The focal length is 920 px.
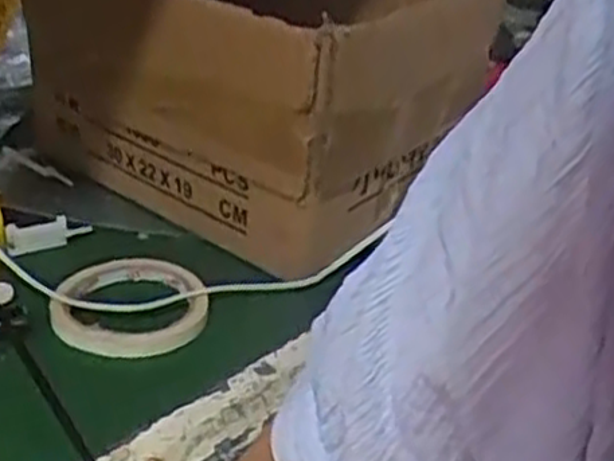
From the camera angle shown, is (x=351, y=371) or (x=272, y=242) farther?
(x=272, y=242)

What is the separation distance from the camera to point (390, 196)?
671 mm

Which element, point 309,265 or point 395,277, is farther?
point 309,265

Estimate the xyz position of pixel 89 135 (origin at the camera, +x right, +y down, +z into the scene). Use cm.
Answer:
(-17.0, -7.5, 71.5)

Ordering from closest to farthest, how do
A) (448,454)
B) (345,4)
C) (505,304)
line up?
(505,304), (448,454), (345,4)

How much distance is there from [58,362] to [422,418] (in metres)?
0.317

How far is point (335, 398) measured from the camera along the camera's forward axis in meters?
0.332

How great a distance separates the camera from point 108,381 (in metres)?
0.563

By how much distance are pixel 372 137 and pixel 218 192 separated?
115 millimetres

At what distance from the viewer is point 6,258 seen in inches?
24.87

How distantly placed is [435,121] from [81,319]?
29.9 cm

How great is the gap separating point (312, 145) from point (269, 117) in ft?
0.250

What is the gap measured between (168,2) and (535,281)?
400 millimetres

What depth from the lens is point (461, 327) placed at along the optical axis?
0.905 feet

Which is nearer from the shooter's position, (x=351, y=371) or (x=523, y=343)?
(x=523, y=343)

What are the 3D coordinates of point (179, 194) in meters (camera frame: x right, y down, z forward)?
(-0.093, -0.027, 0.672)

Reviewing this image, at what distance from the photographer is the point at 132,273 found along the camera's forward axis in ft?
2.078

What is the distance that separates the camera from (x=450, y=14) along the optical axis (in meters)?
0.647

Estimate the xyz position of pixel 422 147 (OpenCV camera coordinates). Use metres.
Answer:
(0.086, -0.062, 0.689)

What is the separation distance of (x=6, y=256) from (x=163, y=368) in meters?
0.150

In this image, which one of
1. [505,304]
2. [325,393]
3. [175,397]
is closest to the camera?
[505,304]

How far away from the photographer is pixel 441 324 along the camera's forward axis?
0.291m

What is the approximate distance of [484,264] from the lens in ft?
0.883
